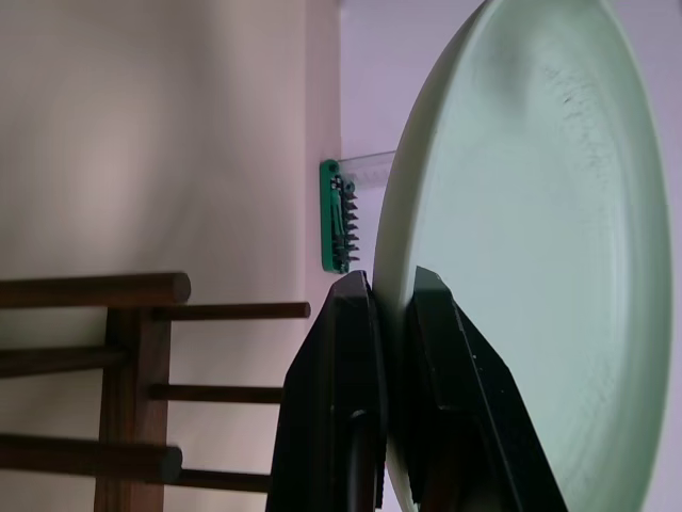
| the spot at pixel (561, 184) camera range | 17.3 cm. |
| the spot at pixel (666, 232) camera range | 19.7 cm. |
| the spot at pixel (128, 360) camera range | 19.0 cm. |
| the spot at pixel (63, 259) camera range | 17.2 cm. |
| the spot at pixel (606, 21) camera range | 15.0 cm. |
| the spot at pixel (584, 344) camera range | 18.9 cm. |
